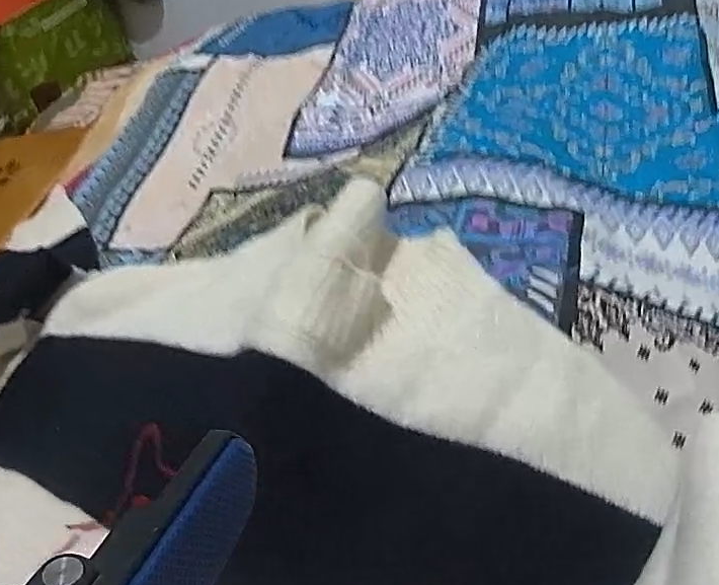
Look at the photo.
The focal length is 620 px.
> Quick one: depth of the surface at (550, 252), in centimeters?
Roughly 31.7 cm.
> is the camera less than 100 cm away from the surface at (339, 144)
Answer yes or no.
yes
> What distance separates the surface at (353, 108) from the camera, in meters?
Looks like 0.600 m.
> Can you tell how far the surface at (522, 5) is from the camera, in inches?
About 23.5 in from the camera.
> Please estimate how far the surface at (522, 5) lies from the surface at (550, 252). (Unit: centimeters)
Best guess: 40.4 cm.
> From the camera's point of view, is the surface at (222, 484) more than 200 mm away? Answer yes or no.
no
